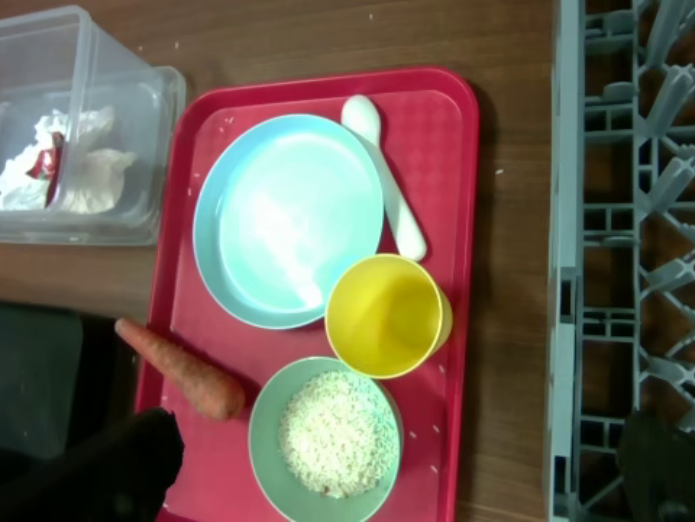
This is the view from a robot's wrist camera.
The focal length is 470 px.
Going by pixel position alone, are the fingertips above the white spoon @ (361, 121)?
No.
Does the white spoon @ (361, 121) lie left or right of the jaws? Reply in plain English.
Pretty sure it's left.
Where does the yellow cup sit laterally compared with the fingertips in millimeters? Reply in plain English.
Looks like 6 millimetres left.
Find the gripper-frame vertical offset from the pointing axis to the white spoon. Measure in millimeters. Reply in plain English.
Offset is 13 millimetres up.
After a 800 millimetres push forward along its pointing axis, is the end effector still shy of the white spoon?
No
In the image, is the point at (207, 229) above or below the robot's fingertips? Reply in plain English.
The point at (207, 229) appears above the robot's fingertips in the image.
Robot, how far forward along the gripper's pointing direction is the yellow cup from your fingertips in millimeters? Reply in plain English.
241 millimetres more.
